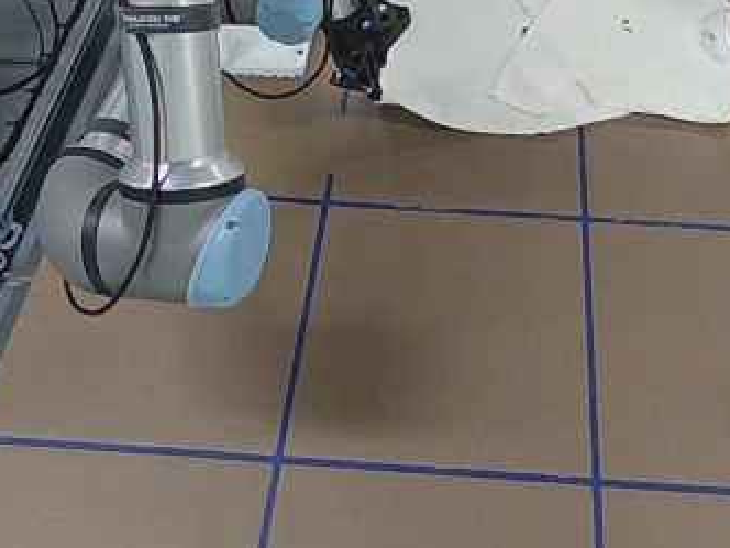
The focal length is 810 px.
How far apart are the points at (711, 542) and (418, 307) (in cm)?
47.5
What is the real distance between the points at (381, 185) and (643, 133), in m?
0.442
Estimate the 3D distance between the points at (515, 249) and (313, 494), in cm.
45.1
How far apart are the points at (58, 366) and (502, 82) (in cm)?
81.7
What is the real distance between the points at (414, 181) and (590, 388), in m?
0.422
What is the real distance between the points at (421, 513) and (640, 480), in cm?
27.6
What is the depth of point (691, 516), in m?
0.983
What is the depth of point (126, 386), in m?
1.081
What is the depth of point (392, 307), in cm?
114.8
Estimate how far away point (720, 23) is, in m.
1.493
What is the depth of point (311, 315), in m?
1.141
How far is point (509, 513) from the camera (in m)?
0.985
